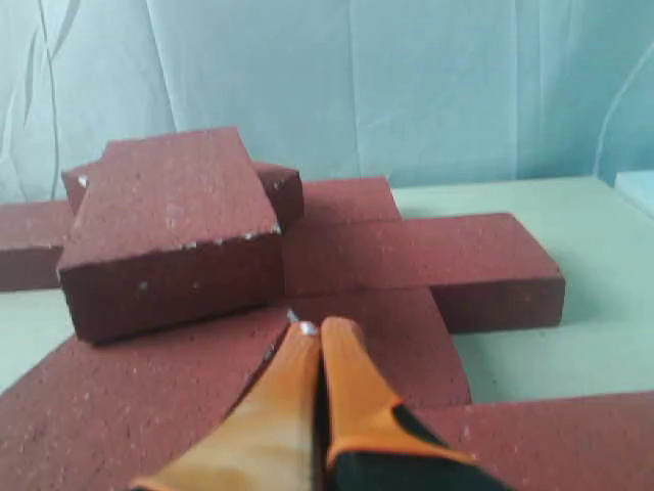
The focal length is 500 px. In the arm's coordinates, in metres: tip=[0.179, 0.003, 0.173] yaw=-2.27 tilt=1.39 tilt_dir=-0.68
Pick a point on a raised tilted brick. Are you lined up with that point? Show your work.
Raised tilted brick: pixel (174, 229)
Where the gripper would land if lowered straight down: below the picture
Offset right in the picture ≈ -0.092 m
Offset up in the picture ≈ 0.167 m
Picture right, in the arm's axes = (cos(yaw), sin(yaw)) = (cos(-2.27), sin(-2.27)) = (-0.644, -0.765)
Picture up, in the arm's axes = (-sin(yaw), cos(yaw)) = (0.765, -0.644)
Move = offset right · picture right + offset up · picture up = -0.092 · (-0.644, -0.765) + 0.167 · (0.765, -0.644) = (0.187, -0.037) m
Goal = tip + move = (0.179, 0.003) + (0.187, -0.037) = (0.366, -0.034) m
Distance to move = √(0.187² + (-0.037)²) = 0.191 m
Lined up (within 0.02 m)? 0.191 ≥ 0.02, so no
